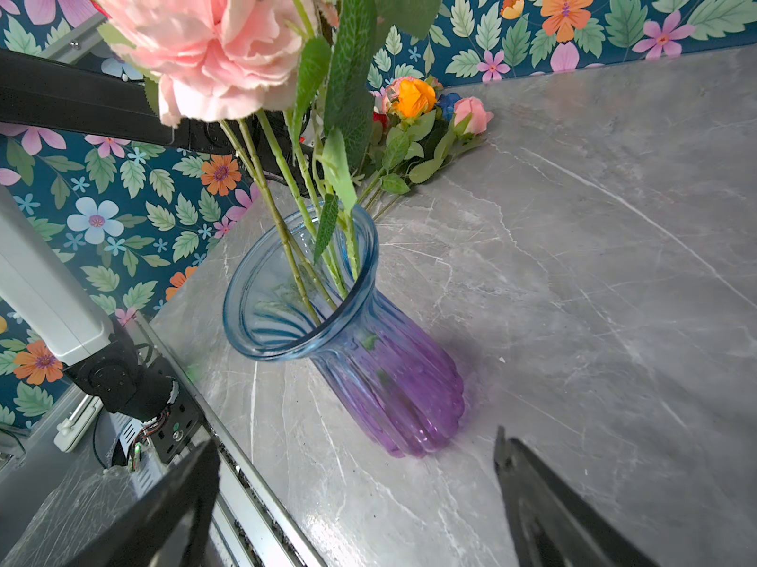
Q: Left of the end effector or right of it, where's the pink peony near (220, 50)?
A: left
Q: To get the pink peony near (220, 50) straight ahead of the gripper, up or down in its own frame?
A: up
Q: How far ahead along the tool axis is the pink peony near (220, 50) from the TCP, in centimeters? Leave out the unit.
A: 6.5
